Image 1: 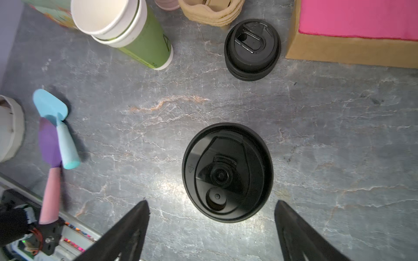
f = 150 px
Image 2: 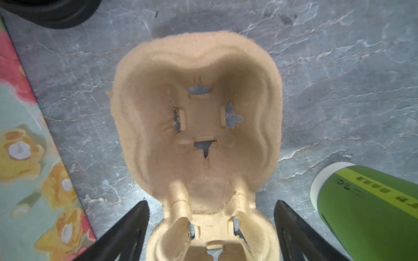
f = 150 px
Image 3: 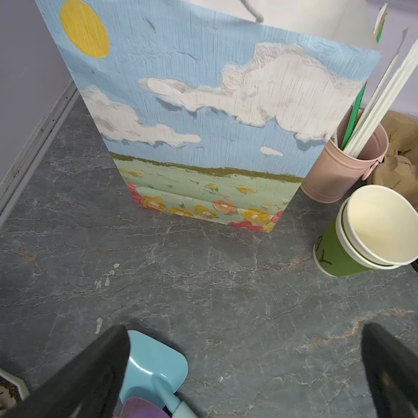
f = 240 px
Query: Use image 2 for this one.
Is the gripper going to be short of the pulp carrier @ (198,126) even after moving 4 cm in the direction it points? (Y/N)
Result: Y
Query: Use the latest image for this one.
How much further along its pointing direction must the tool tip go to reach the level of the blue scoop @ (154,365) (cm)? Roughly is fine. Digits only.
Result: 10
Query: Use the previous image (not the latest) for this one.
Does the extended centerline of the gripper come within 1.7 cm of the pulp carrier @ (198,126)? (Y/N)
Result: N
